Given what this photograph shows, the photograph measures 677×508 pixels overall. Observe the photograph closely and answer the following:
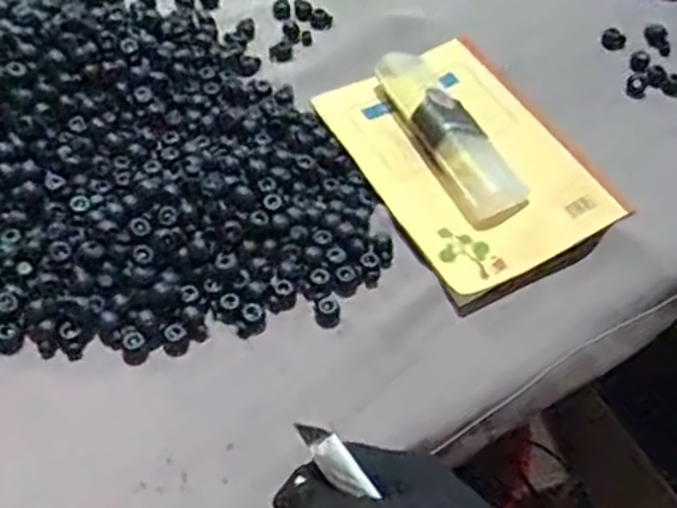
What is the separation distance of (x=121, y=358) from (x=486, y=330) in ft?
0.732

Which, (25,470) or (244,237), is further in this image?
(244,237)

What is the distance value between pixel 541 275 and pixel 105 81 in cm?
34.3

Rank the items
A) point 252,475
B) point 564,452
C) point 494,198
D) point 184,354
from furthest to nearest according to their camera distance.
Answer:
point 564,452
point 494,198
point 184,354
point 252,475

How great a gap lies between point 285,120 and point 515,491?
18.24 inches

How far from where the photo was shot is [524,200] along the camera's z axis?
53.3 cm

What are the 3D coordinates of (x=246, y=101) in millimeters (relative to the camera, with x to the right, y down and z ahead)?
(-70, -117, 600)

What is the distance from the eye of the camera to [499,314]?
0.491m

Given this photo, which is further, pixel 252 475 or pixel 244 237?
pixel 244 237

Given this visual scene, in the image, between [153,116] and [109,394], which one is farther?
[153,116]

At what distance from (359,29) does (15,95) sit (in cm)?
28.1

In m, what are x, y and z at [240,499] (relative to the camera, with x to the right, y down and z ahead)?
(-0.052, 0.131, 0.417)

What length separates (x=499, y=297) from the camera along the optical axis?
496mm

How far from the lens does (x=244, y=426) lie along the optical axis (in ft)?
1.457

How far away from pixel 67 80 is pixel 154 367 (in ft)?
0.771

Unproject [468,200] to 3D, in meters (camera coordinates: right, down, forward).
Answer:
(0.089, -0.037, 0.531)

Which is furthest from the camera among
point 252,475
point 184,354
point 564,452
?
point 564,452

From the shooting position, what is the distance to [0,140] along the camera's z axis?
0.540 metres

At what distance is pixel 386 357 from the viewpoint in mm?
475

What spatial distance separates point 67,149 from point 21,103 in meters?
0.047

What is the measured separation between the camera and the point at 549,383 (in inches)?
19.18

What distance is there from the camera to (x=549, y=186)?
0.537 meters

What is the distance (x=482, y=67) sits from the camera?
0.604 m
